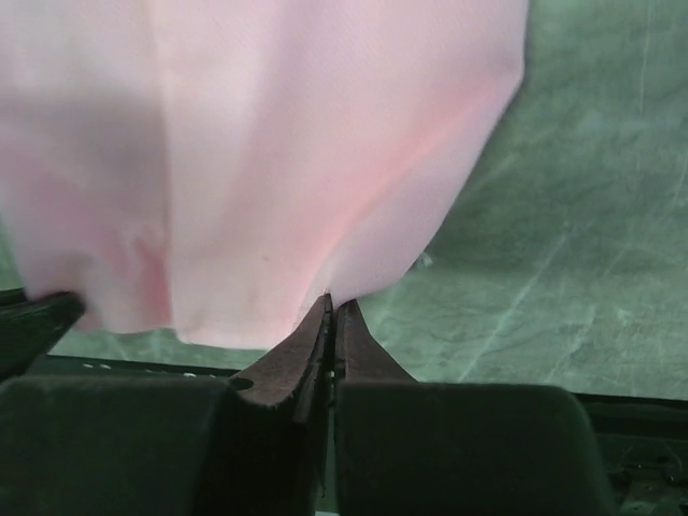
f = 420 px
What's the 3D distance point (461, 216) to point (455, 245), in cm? 1.3 centimetres.
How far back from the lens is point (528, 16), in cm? 13.4 centimetres.
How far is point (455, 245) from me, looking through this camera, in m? 0.177 metres.
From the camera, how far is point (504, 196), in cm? 16.4 centimetres.
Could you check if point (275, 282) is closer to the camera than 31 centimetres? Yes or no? Yes.
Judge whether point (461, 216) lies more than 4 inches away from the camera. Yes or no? Yes.
